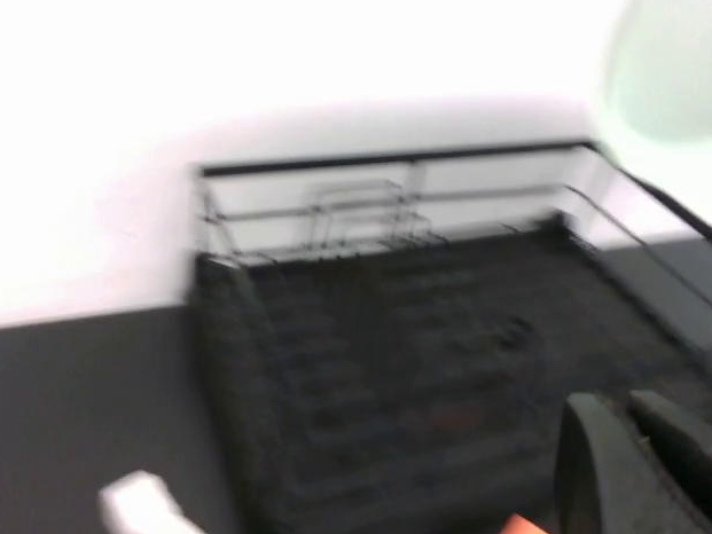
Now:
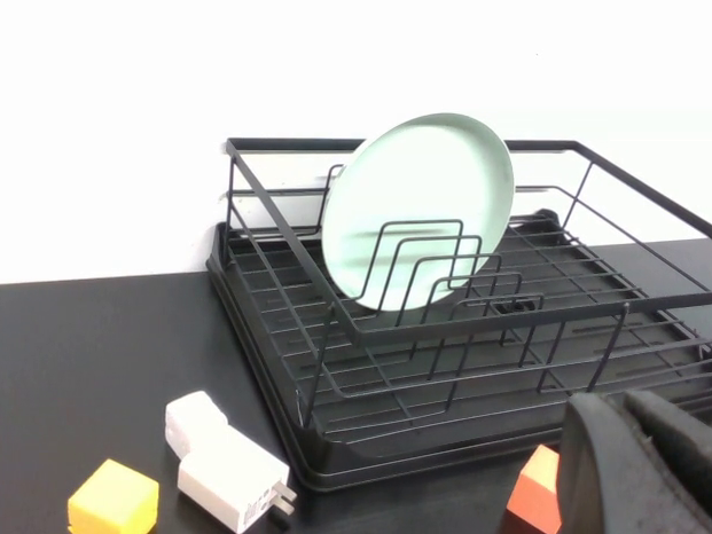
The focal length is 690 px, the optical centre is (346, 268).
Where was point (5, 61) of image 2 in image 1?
out of view
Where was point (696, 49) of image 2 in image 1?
out of view
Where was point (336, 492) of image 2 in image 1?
out of view
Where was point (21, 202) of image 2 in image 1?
out of view
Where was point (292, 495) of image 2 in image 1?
out of view
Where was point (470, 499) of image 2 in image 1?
out of view
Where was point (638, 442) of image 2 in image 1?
on the gripper
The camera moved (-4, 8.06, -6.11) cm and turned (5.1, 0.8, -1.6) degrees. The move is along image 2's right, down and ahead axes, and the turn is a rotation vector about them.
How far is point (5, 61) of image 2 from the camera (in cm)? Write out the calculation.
Match in image 1: out of view, so can't triangulate
Depth by eye ≈ 55.2 cm
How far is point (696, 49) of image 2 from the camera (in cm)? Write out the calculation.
Match in image 1: out of view, so can't triangulate
Depth by eye ≈ 80.3 cm
